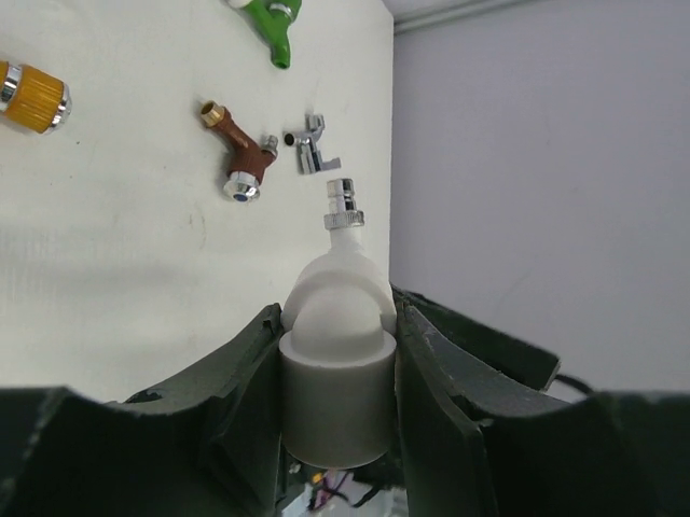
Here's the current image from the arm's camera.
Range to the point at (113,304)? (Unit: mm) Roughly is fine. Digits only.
347
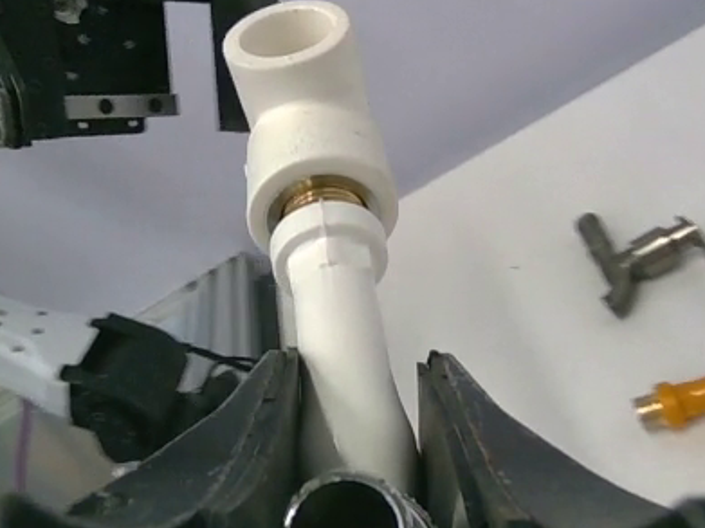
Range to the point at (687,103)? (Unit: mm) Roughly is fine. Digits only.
609
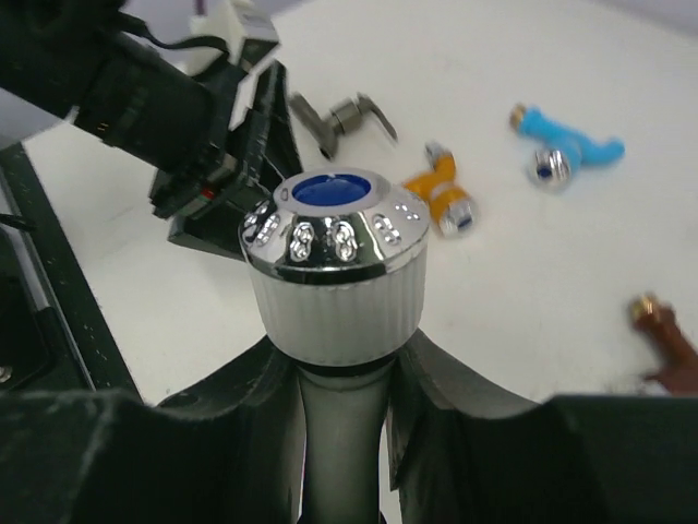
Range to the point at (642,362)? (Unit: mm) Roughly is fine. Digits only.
308
